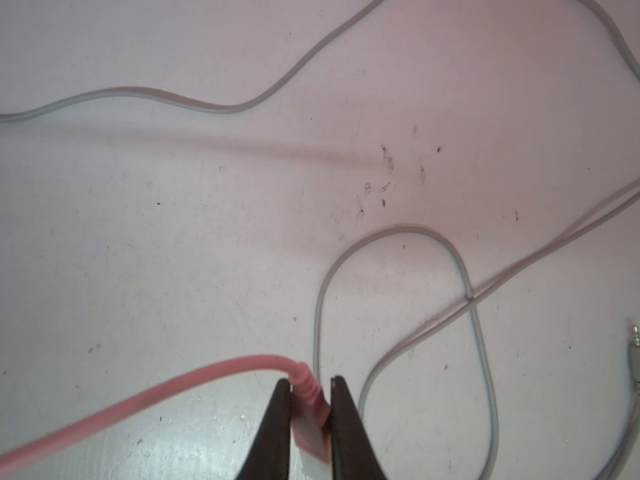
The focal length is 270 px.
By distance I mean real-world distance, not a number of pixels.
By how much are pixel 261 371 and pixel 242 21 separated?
22.9cm

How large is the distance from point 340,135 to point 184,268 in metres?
0.137

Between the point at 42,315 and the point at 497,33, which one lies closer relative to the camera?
the point at 42,315

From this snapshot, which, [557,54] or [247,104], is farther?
[557,54]

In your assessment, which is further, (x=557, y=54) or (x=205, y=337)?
(x=557, y=54)

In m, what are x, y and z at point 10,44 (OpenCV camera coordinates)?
(-0.213, -0.126, 0.178)

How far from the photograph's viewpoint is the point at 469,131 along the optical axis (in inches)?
7.81

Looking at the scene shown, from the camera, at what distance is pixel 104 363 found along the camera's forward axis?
17.1 cm

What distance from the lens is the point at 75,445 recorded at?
0.167 m

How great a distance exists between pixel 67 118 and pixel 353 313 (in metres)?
0.231

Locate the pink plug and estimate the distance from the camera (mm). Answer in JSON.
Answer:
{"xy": [308, 409], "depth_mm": 83}

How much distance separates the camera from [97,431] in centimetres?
16.8

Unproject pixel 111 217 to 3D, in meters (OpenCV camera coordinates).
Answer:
(-0.140, -0.014, 0.176)

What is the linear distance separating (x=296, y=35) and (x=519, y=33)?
16.7 cm

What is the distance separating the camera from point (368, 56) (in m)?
0.196

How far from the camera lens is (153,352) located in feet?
0.569

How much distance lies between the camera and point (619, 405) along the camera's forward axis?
19.4 centimetres

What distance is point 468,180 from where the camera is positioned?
0.643 feet
